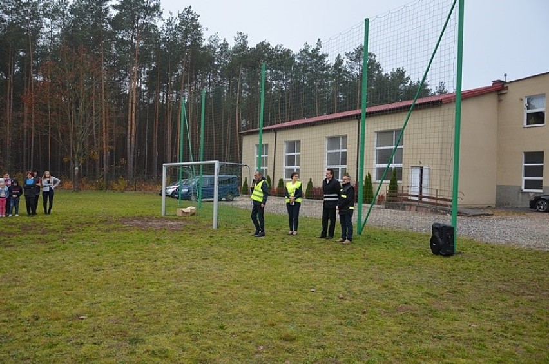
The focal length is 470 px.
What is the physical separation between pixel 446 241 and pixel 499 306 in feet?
10.9

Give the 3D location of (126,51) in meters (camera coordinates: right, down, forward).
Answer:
(-11.60, -10.26, 36.94)

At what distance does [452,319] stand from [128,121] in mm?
36681

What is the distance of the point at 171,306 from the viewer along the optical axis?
16.3ft

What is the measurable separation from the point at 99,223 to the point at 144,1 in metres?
27.8

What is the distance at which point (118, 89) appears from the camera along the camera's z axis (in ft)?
139

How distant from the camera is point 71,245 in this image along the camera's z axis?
905 cm

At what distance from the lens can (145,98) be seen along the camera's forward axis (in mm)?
46281

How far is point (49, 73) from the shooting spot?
33031 millimetres

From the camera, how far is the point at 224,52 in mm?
42438

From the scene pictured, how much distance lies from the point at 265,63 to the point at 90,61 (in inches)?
896

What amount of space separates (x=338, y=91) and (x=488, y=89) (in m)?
12.4

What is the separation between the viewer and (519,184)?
75.6 feet

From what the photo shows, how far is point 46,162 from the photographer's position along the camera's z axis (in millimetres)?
47844

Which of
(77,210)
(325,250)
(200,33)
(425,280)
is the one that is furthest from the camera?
(200,33)

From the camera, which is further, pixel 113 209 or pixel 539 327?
pixel 113 209

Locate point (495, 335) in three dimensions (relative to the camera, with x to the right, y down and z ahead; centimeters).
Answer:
(201, 140, 427)

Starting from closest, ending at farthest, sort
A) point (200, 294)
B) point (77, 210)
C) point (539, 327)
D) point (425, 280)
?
point (539, 327) → point (200, 294) → point (425, 280) → point (77, 210)

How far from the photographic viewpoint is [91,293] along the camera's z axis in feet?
18.0

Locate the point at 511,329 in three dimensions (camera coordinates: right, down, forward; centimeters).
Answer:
(225, 140, 446)

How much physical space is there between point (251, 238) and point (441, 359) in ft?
23.7

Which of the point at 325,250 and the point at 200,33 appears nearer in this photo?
the point at 325,250

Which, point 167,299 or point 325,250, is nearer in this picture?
point 167,299
